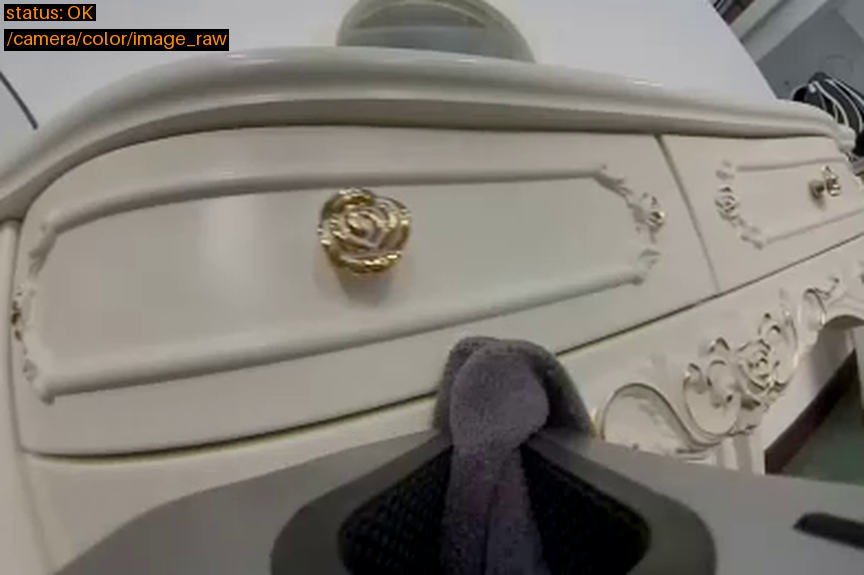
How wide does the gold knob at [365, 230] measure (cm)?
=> 2.9
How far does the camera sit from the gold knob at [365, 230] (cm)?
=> 10.4
